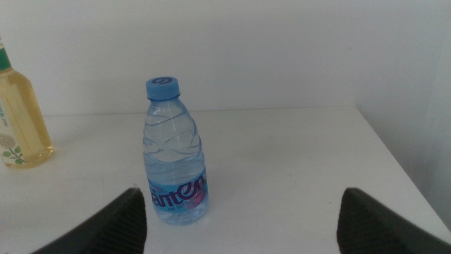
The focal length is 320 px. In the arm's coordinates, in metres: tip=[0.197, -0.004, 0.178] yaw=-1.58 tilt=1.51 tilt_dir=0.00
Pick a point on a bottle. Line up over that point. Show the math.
Bottle: pixel (174, 161)
Spot straight below the gripper: below the image
Gap right in the image: about -0.065 m
Gap up in the image: about 0.189 m
Image right, in the arm's axes = (cos(yaw), sin(yaw)) = (cos(-1.58), sin(-1.58)) = (-0.009, -1.000)
Image up, in the arm's axes = (-sin(yaw), cos(yaw)) = (1.000, -0.009)
Move = gap right * image right + gap up * image up = -0.065 * (-0.009, -1.000) + 0.189 * (1.000, -0.009) = (0.190, 0.063) m
Target = tip + move = (0.197, -0.004) + (0.190, 0.063) = (0.387, 0.059) m
Distance to move = sqrt(0.190^2 + 0.063^2) = 0.200 m
Lined up to begin with (within 0.02 m)? 0.200 >= 0.02, so no
